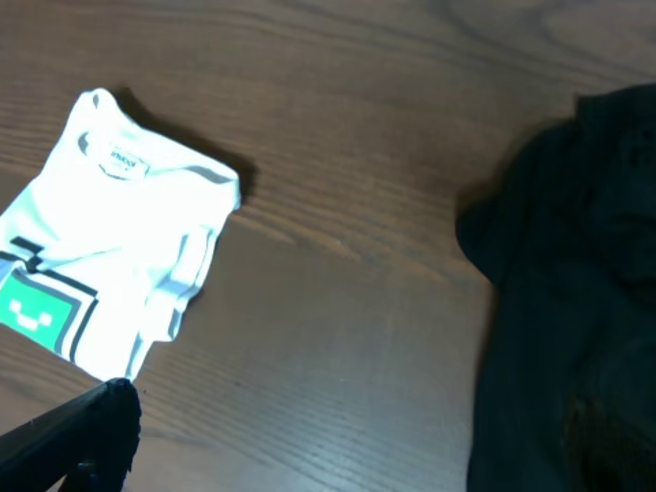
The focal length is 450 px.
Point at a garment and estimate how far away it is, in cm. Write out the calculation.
Location: (86, 265)
Edges: (40, 343), (168, 139)
Span in the image = √((168 − 40)² + (343 − 139)²) = 241 px
Actual span ≈ 19.8 cm
Depth = focal length × actual span ÷ span in the image = 450 × 19.8 ÷ 241 = 37.0 cm
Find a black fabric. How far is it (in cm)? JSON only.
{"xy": [621, 239], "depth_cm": 34.1}
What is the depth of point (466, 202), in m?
0.37
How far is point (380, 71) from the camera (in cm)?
40.8
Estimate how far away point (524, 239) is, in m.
0.36
